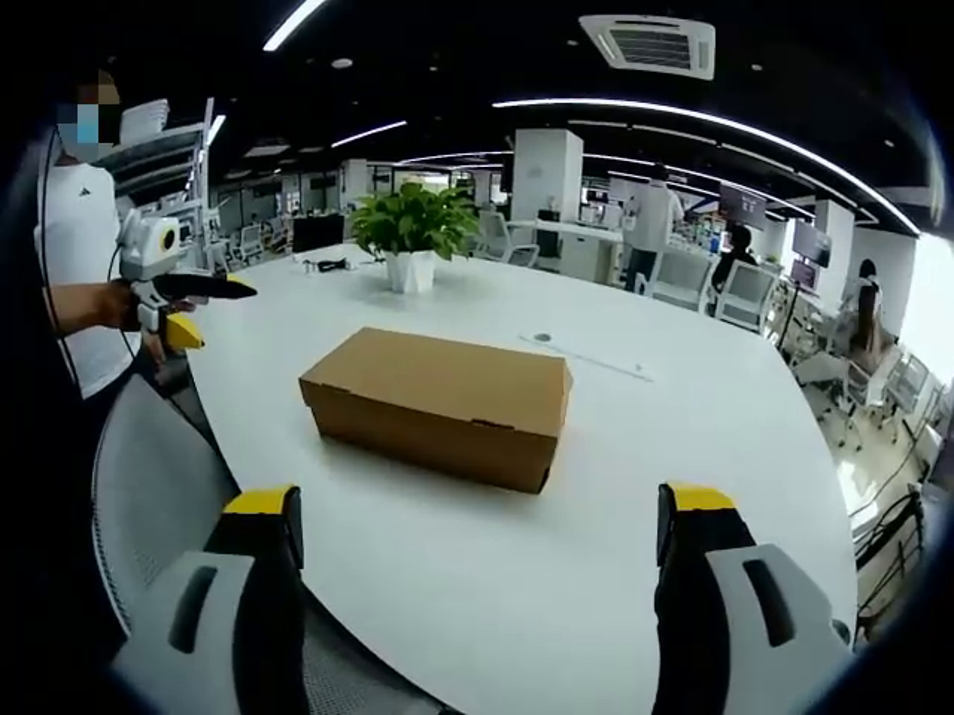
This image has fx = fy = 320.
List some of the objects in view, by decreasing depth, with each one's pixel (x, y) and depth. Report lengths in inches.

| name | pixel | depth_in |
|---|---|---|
| white office chair | [249, 242] | 165.8 |
| white office chair | [495, 243] | 128.1 |
| black computer monitor | [307, 233] | 102.4 |
| white office chair | [678, 277] | 71.7 |
| green potted plant | [409, 227] | 29.2 |
| brown cardboard box | [474, 411] | 11.7 |

